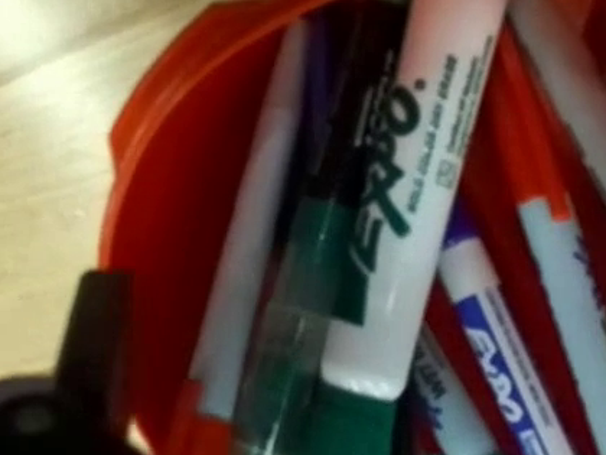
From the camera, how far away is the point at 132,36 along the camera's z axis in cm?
24.4

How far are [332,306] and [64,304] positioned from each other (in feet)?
0.381

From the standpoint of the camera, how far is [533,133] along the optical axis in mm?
203

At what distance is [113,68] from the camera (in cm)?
24.8

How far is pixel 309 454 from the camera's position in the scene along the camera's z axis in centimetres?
19.3

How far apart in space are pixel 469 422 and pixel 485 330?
0.060 ft

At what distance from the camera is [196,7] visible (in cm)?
23.9

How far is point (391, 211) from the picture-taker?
191 millimetres

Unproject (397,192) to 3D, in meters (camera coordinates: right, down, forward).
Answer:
(0.017, -0.006, 0.191)

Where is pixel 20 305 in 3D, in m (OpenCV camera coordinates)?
(-0.078, 0.021, 0.287)

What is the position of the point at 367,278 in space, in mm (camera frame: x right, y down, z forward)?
(11, 9, 192)

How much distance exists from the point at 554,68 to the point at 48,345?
0.164 metres

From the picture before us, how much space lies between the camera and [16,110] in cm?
25.5

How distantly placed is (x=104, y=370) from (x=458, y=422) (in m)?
0.101

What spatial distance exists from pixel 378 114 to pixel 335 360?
4.6 centimetres

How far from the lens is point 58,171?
0.867 ft

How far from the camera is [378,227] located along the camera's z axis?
0.629 feet
